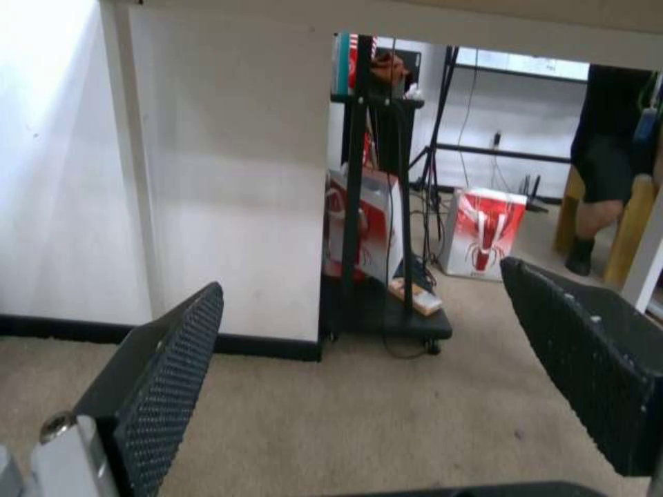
(1) What's the depth to the spot at pixel column 331, row 297?
Solution: around 113 cm
(2) What's the depth to the spot at pixel column 474, row 89?
Solution: around 274 cm
(3) What's the depth to the spot at pixel column 583, row 179?
Solution: around 162 cm
(4) What's the depth to the spot at pixel column 358, row 163?
Solution: around 95 cm
(5) What's the depth to the spot at pixel column 119, row 462?
Solution: around 7 cm
(6) What's the depth to the spot at pixel column 420, row 137?
Solution: around 278 cm
